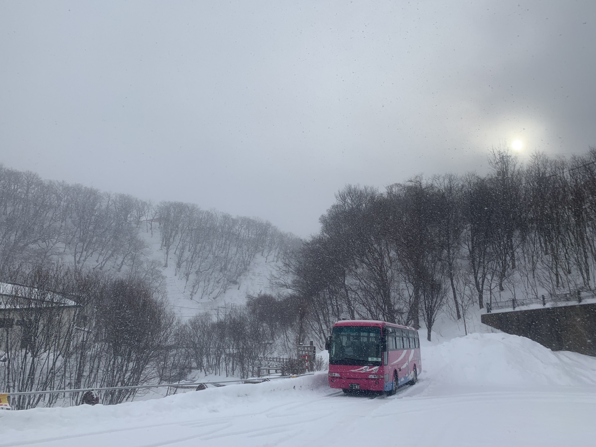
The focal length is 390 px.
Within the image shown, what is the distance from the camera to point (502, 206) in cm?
4453

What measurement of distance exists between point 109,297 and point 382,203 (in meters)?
30.5

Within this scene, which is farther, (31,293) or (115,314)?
(115,314)

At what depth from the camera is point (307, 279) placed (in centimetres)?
4159

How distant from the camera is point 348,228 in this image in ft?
146

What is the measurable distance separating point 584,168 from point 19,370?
50.1 meters

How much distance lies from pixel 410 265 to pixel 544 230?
51.6 ft

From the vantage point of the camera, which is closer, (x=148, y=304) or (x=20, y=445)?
(x=20, y=445)

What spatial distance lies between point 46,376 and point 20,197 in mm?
57629

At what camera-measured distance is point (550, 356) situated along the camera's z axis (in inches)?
825

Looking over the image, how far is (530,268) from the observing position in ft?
138

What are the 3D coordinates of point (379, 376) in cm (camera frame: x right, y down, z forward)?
(319, 600, 1552)

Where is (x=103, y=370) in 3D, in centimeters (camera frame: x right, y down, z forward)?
(-1497, 1130, 3033)

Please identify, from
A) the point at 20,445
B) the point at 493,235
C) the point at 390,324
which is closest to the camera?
the point at 20,445

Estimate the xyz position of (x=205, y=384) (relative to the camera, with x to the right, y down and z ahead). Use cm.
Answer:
(-440, 765, 1872)

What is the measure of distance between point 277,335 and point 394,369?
47.1m

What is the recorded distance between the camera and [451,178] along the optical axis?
51781 millimetres

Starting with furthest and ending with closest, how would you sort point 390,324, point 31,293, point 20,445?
1. point 31,293
2. point 390,324
3. point 20,445

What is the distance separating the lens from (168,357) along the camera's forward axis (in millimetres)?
36312

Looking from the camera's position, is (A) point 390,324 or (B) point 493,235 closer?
(A) point 390,324

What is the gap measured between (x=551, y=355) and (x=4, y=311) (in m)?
33.0

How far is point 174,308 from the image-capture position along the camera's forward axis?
7056 cm

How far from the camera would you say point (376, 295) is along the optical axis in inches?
1485
